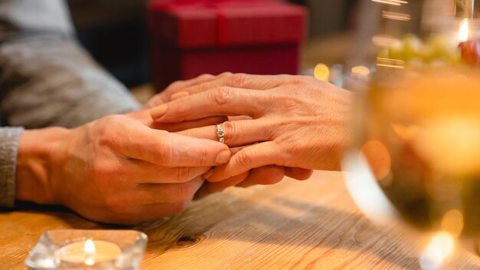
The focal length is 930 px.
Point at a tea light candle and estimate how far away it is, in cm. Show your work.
Pixel: (90, 251)
Edge pixels: (58, 253), (120, 250)
Size in the image = sqrt((120 - 58)^2 + (253 - 250)^2) = 62 px
True size ≈ 3.8 cm
Distance = focal length * true size / size in the image = 930 * 3.8 / 62 = 57.0 cm
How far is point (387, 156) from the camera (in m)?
0.507
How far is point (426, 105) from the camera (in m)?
0.491
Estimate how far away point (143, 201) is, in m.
0.656
